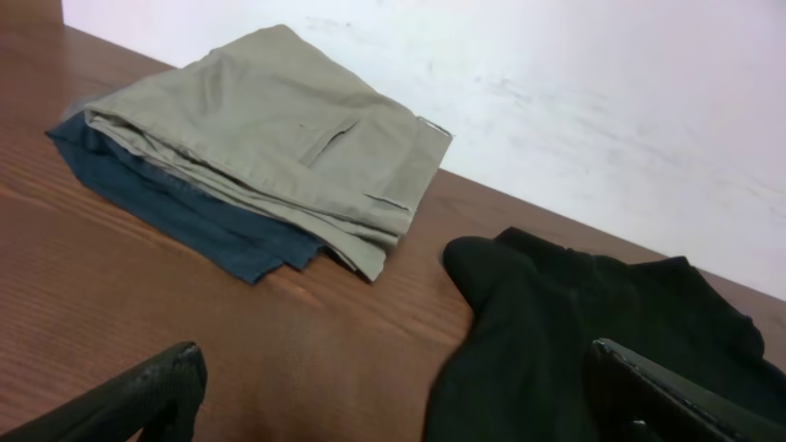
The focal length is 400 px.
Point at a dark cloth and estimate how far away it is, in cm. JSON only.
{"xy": [247, 241], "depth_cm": 31.9}
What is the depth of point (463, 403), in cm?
28.1
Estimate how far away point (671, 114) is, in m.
0.519
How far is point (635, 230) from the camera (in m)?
0.610
